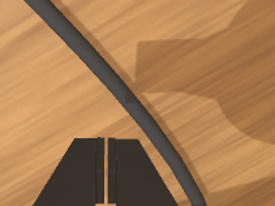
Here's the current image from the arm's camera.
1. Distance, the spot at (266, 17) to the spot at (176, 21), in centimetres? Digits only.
3.5
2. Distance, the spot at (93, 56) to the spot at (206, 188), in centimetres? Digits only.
8.3
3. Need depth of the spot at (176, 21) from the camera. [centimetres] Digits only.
13.9
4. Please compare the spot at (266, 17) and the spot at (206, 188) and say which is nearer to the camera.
spot at (266, 17)
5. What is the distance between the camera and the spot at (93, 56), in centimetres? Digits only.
13.3
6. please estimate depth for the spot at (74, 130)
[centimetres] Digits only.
15.1
